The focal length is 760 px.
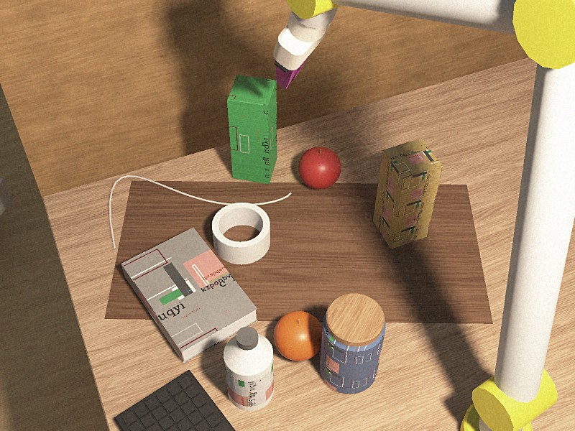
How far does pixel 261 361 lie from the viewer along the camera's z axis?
1052mm

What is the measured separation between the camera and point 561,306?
125.4 centimetres

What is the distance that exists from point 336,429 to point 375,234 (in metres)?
0.37

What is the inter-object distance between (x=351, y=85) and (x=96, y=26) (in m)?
0.64

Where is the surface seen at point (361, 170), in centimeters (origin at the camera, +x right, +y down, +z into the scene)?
(14.0, -8.5, 145.0)

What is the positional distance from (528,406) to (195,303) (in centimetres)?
52.2

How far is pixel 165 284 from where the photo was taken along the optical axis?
123.5cm

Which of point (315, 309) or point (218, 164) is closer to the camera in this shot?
point (315, 309)

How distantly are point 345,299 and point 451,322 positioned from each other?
243mm

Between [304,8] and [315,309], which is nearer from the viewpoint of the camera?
[304,8]

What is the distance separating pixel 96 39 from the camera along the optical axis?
1.44 m

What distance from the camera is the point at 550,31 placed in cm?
62.9

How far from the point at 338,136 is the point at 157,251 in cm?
45.0

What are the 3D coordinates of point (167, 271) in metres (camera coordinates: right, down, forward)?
(-0.196, 0.091, 1.251)

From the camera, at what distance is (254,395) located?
1096 millimetres

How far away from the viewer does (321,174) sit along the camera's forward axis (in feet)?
4.48

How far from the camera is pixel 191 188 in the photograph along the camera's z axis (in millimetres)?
1417

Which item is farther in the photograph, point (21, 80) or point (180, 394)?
point (21, 80)

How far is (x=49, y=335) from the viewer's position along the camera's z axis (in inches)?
81.56

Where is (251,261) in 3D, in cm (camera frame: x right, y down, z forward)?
(-6.2, 7.8, 130.3)

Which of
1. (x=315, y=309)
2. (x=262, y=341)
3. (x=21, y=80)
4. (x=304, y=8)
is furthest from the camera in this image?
(x=21, y=80)

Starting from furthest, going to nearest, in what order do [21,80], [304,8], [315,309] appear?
[21,80], [315,309], [304,8]

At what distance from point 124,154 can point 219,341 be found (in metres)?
0.63
